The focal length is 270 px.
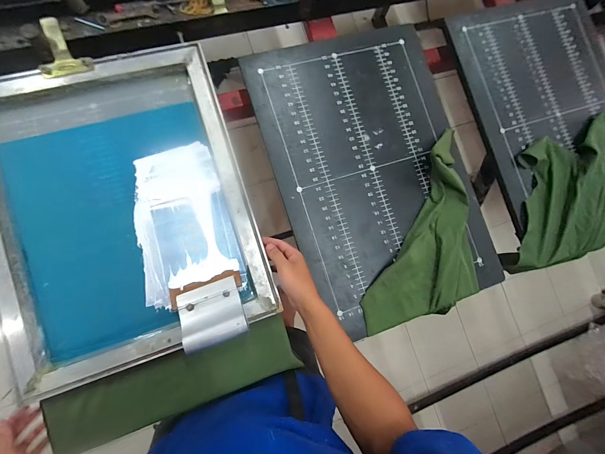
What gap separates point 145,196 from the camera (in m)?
0.48

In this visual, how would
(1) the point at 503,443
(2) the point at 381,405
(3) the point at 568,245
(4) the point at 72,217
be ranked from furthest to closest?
(1) the point at 503,443 > (3) the point at 568,245 > (4) the point at 72,217 > (2) the point at 381,405

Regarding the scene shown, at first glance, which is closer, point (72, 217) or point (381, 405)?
point (381, 405)

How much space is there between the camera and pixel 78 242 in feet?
1.55

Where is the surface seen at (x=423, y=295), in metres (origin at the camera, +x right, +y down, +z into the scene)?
(0.236, 0.133, 0.527)

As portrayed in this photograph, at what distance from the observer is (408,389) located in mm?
1325

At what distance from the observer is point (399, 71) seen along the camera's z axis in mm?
573

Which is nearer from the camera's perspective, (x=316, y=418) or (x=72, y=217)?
(x=316, y=418)

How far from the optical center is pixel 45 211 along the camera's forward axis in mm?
455

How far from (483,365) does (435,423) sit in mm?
368

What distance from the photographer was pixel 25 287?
435 mm

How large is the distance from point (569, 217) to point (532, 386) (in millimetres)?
1245

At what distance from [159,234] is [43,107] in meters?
0.29

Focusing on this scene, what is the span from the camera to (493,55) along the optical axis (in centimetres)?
60.5

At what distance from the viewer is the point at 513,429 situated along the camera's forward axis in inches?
50.99

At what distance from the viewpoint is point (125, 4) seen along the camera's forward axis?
49.4 cm

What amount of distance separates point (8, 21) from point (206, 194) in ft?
1.41

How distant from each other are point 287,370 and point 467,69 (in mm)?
736

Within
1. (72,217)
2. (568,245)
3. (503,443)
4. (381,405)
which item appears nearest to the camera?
(381,405)

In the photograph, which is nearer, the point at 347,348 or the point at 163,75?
the point at 347,348

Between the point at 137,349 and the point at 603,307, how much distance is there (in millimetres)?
2021

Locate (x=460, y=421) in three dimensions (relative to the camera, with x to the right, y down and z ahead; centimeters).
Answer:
(76.6, 94.3, 131.8)

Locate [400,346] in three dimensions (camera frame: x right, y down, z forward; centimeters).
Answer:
(48.2, 59.0, 133.4)
